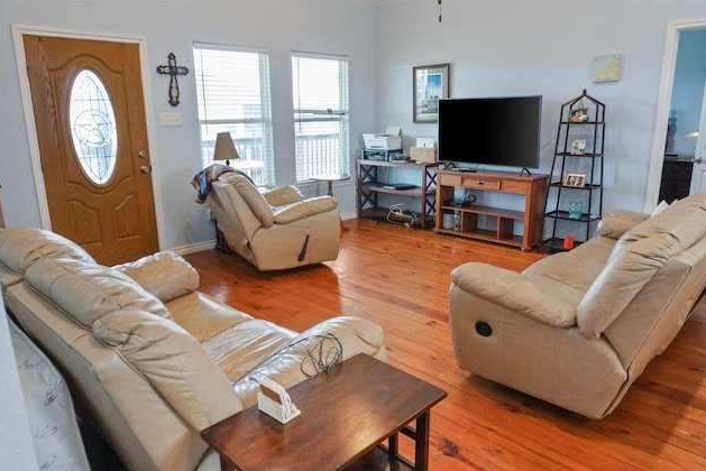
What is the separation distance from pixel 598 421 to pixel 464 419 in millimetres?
600

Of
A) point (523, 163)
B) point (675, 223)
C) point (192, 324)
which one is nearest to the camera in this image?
point (675, 223)

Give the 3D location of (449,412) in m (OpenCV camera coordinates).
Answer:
(0.45, 0.82, 2.25)

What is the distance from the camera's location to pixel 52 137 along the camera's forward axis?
13.1 feet

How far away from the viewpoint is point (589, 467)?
1891 mm

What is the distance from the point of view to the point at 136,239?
458cm

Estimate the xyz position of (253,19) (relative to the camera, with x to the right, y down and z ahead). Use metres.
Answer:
(-1.04, -2.25, 5.04)

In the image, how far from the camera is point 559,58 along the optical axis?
188 inches

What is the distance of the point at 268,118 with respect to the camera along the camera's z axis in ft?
17.6

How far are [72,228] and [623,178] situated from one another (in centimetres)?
502

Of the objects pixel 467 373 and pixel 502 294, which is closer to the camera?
pixel 502 294

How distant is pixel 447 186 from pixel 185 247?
2900 mm

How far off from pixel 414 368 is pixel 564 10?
155 inches

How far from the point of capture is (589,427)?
2125 mm

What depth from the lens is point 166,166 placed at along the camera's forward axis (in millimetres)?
4651

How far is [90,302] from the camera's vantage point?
4.02 ft

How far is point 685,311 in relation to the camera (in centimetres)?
244

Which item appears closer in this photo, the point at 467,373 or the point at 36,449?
the point at 36,449

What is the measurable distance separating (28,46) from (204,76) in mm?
1480

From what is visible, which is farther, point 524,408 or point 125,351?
point 524,408

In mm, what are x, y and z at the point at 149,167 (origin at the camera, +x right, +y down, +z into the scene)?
(-1910, -638, 4546)

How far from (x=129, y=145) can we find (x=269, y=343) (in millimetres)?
3159

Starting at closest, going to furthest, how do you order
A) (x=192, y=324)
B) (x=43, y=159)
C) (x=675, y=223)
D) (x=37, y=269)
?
(x=37, y=269), (x=675, y=223), (x=192, y=324), (x=43, y=159)
